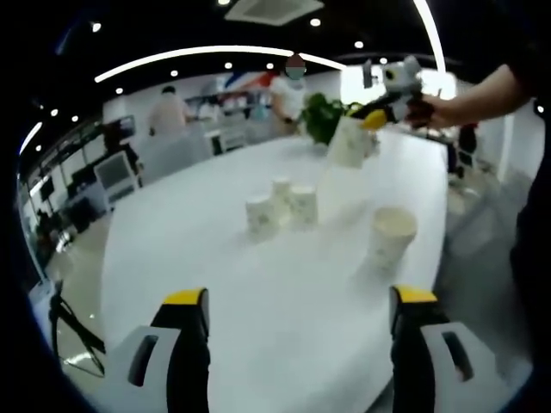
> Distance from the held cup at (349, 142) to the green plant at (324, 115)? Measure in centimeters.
The distance is about 51.5cm.
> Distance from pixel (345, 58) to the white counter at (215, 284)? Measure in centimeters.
The distance is about 586.5cm.
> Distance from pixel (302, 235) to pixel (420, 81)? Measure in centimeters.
The distance is about 40.1cm.
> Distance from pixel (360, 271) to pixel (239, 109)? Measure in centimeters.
The distance is about 548.6cm.
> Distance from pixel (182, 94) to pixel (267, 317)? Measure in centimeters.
The distance is about 535.1cm.
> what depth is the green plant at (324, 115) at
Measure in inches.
It's 27.7in away.
